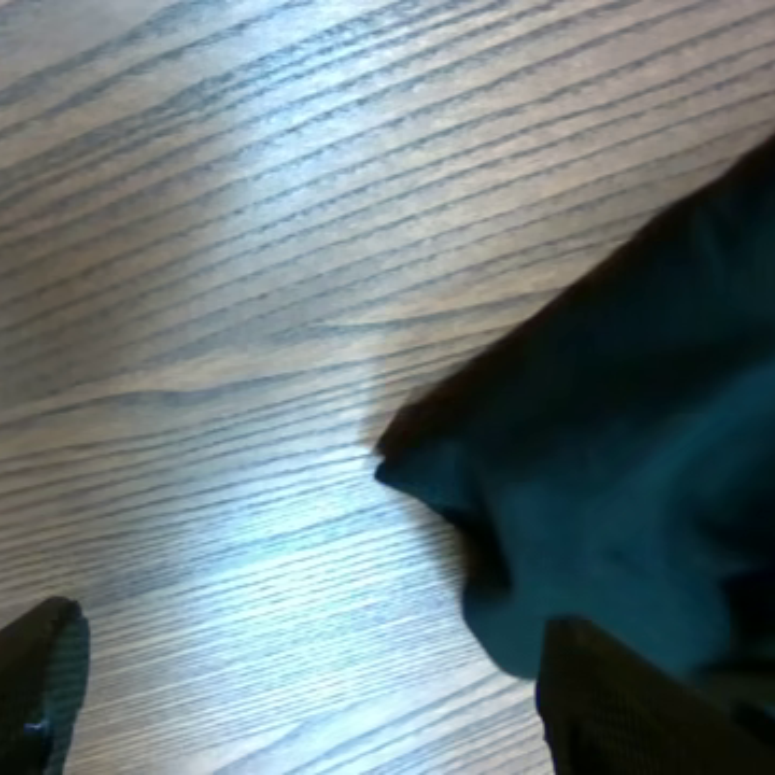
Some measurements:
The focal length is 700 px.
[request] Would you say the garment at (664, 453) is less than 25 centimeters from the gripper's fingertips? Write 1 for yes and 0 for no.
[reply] 1
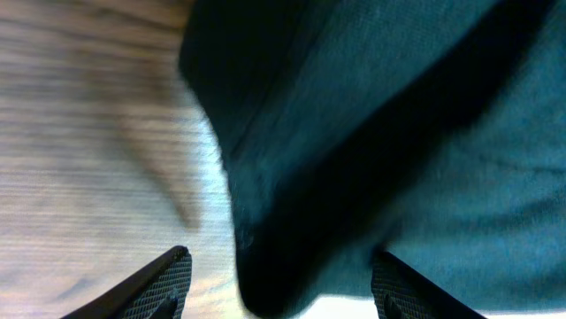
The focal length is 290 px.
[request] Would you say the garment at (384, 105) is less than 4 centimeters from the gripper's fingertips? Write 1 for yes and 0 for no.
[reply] 0
